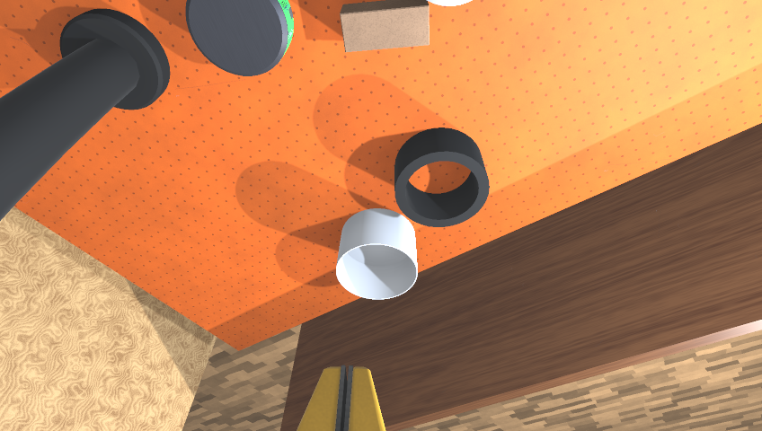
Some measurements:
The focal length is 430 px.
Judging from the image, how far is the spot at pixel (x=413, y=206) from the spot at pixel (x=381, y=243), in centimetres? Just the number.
5.5

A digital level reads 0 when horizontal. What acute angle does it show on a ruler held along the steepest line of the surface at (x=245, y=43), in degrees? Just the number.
0

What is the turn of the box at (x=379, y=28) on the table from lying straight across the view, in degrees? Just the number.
5

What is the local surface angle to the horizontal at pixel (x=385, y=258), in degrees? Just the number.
0

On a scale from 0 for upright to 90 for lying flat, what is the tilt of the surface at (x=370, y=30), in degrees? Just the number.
90

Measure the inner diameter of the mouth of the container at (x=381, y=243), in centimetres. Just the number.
9.4

